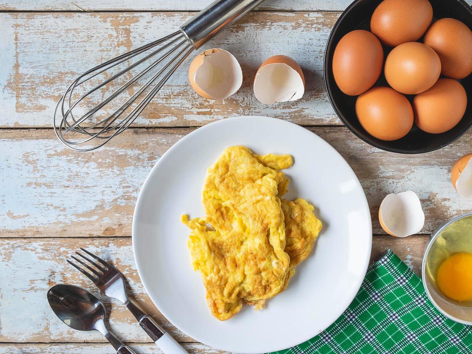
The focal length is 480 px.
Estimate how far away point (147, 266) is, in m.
0.436
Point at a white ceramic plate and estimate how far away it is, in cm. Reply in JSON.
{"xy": [310, 277], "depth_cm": 44.5}
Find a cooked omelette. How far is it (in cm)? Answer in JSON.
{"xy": [248, 231], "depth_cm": 42.7}
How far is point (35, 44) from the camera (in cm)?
44.7
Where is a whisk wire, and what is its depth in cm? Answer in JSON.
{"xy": [113, 121], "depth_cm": 41.9}
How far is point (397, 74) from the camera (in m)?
0.378
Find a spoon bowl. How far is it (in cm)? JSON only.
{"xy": [76, 307], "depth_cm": 45.4}
